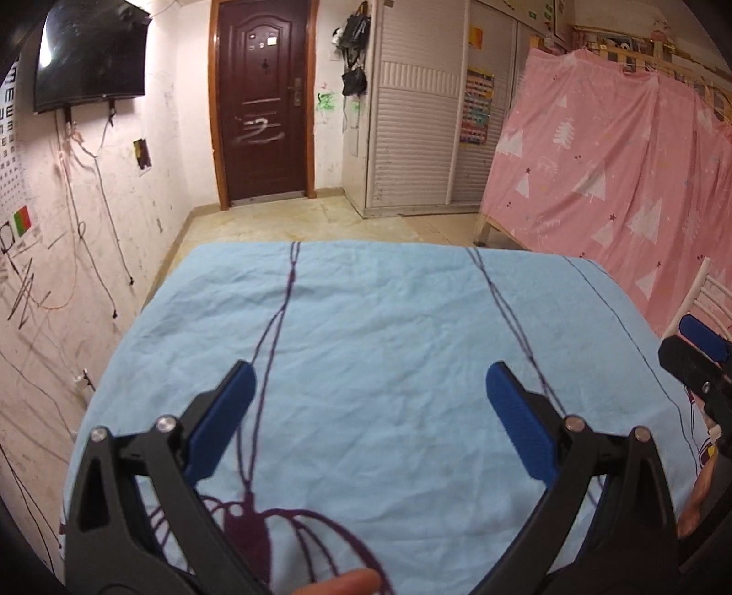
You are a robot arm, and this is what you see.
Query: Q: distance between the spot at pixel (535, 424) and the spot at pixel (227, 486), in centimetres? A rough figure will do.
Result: Around 15cm, point to point.
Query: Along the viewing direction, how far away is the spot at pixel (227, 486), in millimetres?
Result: Its depth is about 109mm.
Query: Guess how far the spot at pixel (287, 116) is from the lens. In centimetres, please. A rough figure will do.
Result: 203cm.
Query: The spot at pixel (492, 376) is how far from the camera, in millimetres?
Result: That's 105mm.
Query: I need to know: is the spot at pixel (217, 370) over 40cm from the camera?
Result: no
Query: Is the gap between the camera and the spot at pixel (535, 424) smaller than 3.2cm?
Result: no
